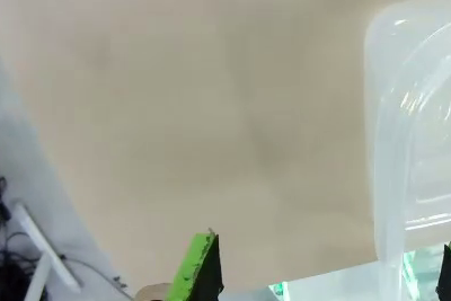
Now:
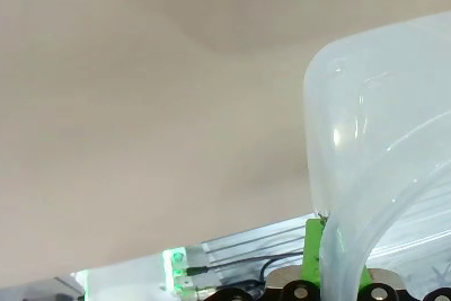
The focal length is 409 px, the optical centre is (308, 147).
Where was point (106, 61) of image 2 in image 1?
out of view
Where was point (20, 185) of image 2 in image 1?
[355, 101]
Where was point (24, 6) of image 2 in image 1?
out of view
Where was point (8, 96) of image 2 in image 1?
out of view
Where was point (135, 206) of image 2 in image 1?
out of view
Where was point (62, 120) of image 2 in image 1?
out of view
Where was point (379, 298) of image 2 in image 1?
on the gripper
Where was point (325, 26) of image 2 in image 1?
out of view
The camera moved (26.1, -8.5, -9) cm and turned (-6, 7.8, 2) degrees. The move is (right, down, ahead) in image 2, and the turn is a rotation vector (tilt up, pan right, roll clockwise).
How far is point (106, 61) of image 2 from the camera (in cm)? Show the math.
In image 1: out of view, so can't triangulate
Depth ≈ 27.3 cm
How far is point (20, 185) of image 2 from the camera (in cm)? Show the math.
In image 1: (355, 101)
Lens distortion: too large to triangulate
Depth ≈ 31.3 cm
